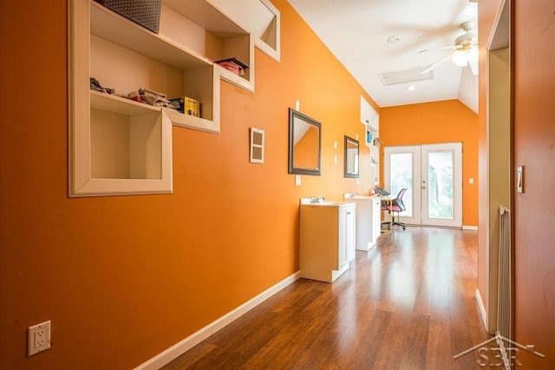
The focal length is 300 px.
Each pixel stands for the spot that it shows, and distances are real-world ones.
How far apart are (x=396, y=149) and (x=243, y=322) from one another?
6.67 meters

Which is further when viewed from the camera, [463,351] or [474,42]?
[474,42]

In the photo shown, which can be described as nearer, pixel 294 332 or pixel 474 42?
pixel 294 332

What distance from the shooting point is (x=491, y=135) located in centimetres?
217

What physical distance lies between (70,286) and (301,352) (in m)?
1.40

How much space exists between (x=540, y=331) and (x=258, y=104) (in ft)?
7.78

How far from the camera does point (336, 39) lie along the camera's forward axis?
159 inches

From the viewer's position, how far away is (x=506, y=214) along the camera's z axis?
199 centimetres

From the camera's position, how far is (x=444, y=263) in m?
4.04

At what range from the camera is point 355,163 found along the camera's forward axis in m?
5.70

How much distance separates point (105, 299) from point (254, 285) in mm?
1384

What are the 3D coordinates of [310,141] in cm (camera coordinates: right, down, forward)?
(41, -55, 375)

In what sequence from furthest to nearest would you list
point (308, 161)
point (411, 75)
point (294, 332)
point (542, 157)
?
1. point (411, 75)
2. point (308, 161)
3. point (294, 332)
4. point (542, 157)

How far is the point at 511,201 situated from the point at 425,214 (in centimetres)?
635

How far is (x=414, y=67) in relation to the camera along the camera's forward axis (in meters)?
5.07

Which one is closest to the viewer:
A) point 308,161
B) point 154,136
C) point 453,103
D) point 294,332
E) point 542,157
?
point 542,157

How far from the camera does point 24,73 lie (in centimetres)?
122

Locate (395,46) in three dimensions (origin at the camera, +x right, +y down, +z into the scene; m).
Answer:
(1.65, -1.95, 4.23)

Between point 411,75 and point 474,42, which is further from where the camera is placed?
point 411,75

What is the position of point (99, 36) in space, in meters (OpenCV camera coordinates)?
(-0.98, -0.81, 1.65)

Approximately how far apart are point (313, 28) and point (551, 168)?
3.36m

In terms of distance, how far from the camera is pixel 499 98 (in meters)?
2.14

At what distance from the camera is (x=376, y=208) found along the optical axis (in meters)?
5.27
